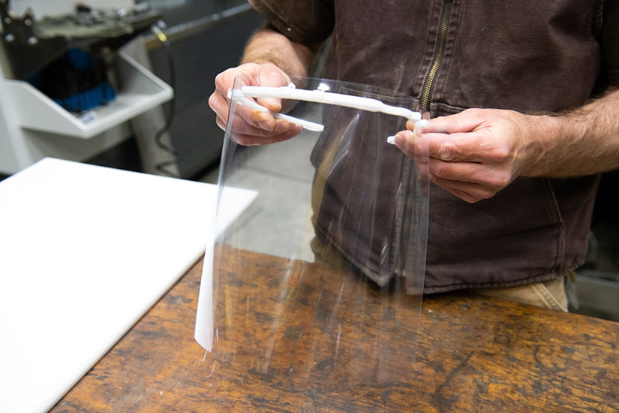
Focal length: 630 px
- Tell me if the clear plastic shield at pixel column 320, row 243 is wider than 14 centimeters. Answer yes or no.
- Yes.
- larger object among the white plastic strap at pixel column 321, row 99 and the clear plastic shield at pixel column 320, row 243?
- The clear plastic shield.
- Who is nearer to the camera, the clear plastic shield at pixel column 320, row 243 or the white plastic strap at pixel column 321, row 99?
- The white plastic strap.
